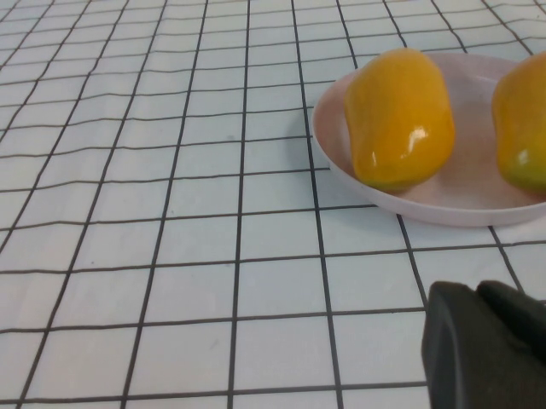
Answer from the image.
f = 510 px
Query: Can you see the pink plate? Answer yes or no.
Result: Yes
